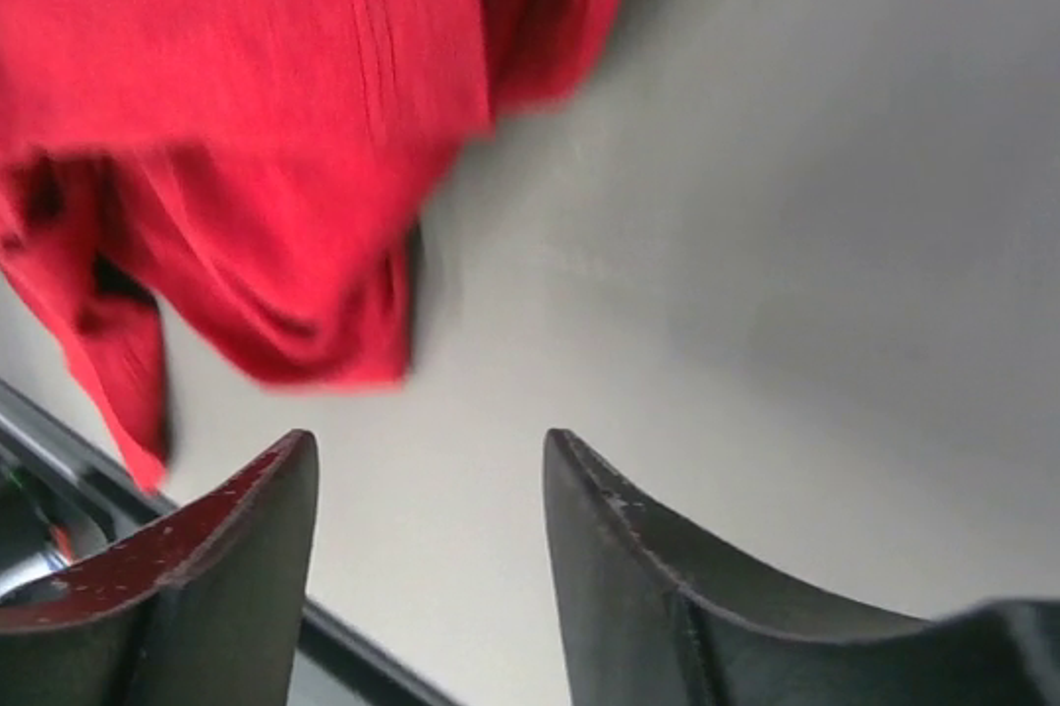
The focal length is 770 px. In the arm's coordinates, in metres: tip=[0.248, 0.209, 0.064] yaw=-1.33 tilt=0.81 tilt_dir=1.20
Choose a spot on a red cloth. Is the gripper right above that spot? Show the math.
Red cloth: pixel (197, 79)
Where the gripper would land: (574, 355)
Gap right in the image ≈ -0.075 m
Gap up in the image ≈ 0.062 m
Image right, in the arm's axes = (cos(yaw), sin(yaw)) = (cos(-1.33), sin(-1.33)) = (0.238, -0.971)
Image up, in the arm's axes = (-sin(yaw), cos(yaw)) = (0.971, 0.238)
Move = gap right × image right + gap up × image up = -0.075 × (0.238, -0.971) + 0.062 × (0.971, 0.238) = (0.042, 0.088) m
New position = tip + move = (0.248, 0.209) + (0.042, 0.088) = (0.290, 0.297) m
Length of the move = √(0.042² + 0.088²) = 0.098 m
Lined up (within 0.02 m)? 0.098 ≥ 0.02, so no
